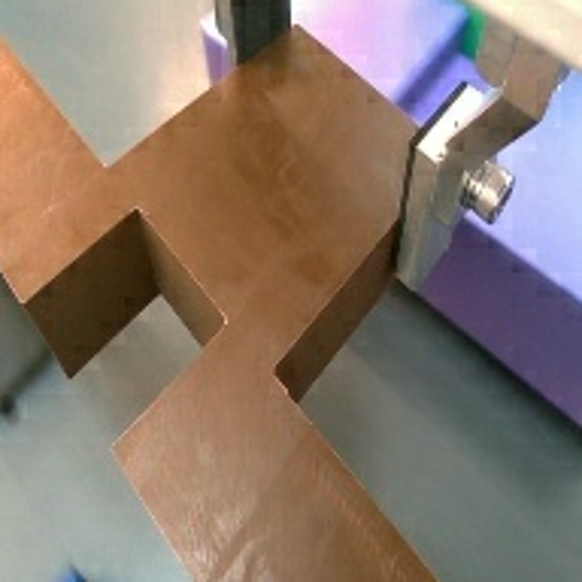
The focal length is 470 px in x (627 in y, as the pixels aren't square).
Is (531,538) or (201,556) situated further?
(531,538)

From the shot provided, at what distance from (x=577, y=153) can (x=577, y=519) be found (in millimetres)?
112

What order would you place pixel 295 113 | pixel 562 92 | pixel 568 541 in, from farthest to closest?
1. pixel 562 92
2. pixel 568 541
3. pixel 295 113

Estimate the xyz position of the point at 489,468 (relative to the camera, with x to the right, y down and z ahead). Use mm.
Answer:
(82, 55, 192)

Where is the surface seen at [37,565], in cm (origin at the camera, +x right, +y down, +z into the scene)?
(-9.4, 7.7, 18.1)

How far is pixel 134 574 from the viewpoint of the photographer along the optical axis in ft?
0.587

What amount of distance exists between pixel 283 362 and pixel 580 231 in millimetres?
133

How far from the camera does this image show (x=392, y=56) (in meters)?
0.224

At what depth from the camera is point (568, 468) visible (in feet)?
0.625

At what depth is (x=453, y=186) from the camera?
4.36 inches

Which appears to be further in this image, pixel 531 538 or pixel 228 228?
pixel 531 538

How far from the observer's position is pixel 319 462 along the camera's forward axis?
0.096 m

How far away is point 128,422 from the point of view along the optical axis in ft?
0.666

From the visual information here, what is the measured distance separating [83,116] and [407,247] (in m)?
0.239

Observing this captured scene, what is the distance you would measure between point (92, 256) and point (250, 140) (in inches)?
1.86

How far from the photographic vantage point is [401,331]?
0.220 metres

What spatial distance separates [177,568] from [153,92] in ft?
0.703

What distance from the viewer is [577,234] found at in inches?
6.83

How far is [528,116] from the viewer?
0.091m

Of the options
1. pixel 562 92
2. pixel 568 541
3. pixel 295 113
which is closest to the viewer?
pixel 295 113

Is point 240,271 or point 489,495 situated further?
point 489,495

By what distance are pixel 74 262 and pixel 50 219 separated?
0.012 m

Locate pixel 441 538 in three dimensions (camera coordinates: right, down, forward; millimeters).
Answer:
(58, 71, 181)
